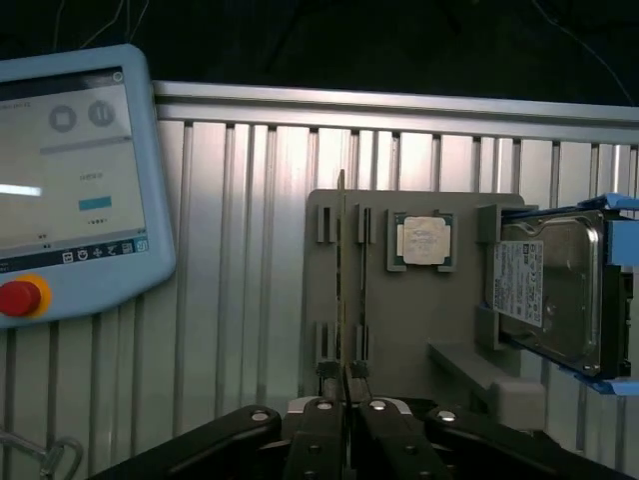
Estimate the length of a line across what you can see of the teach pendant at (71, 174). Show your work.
Actual size ~ 22.5 cm
Edges: (56, 54), (90, 313)
Size in pixels = sqrt((90 - 56)**2 + (313 - 54)**2) = 261 px
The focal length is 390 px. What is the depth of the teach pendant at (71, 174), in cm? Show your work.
Distance from the camera = focal length * actual size / size in pixels = 390 * 22.5 / 261 = 33.6 cm
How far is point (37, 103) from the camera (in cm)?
34.0
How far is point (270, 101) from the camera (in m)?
0.376
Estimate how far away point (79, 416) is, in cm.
37.1
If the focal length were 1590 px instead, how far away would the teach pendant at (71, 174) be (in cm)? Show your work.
Distance from the camera = focal length * actual size / size in pixels = 1590 * 22.5 / 261 = 137.1 cm
